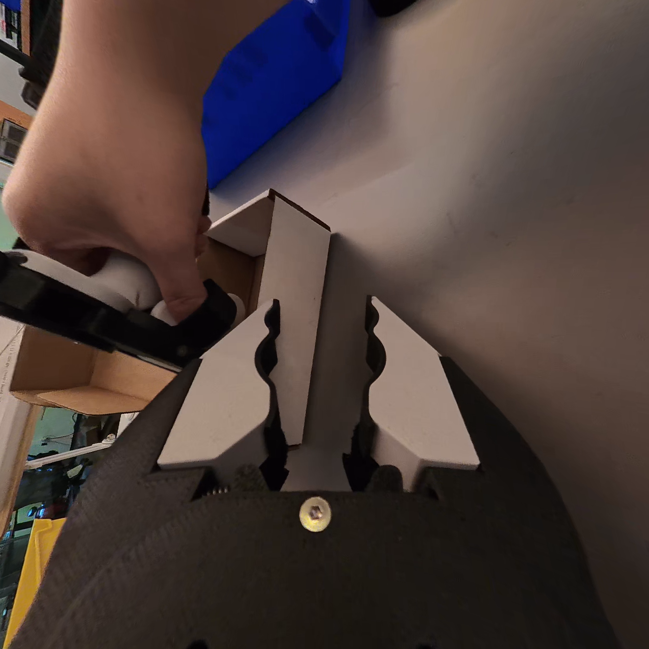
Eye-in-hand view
(1) How much larger is the depth of pixel (77, 475) than that of pixel (304, 203), in millimetres? Return JSON.
Solution: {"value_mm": 3809}
(2) Need depth of pixel (639, 298) from the camera. [millimetres] Return JSON.
Solution: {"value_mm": 90}
(3) Find the distance between pixel (450, 206) and the camera. [millimetres] Return JSON.
Solution: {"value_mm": 142}
(4) From the camera, how far is pixel (129, 305), in millimetres? Return JSON.
Solution: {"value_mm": 114}
(5) Distance of pixel (593, 10) from the lens, in millimetres? Return JSON.
Solution: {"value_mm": 114}
(6) Work out how far pixel (129, 305) is from pixel (593, 10). [millimetres] Return JSON.
Solution: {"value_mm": 231}
(7) So how far is pixel (450, 206) from pixel (639, 298), in millimetres? Return JSON.
Solution: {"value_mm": 84}
(8) What's the distance between pixel (77, 475) and pixel (123, 164), in millimetres? Return JSON.
Solution: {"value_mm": 5814}
